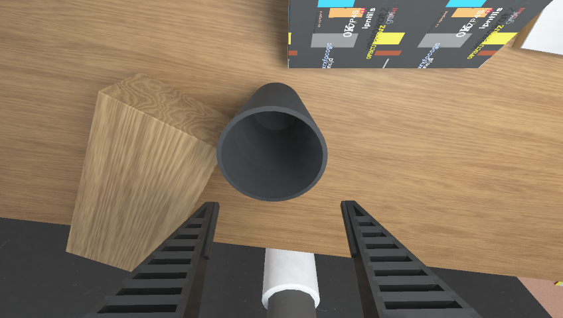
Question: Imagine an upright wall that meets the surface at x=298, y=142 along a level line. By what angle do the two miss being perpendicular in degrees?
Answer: 83 deg.

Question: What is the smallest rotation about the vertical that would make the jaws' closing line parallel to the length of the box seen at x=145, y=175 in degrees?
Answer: 59 deg.

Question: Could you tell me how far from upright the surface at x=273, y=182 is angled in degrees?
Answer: 7 deg.

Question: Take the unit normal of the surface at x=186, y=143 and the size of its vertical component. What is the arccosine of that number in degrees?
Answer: 0 deg.

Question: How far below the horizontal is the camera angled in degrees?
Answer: 59 deg.

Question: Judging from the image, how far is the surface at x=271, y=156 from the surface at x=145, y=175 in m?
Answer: 0.11 m.

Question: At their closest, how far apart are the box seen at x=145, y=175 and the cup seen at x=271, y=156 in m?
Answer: 0.01 m.

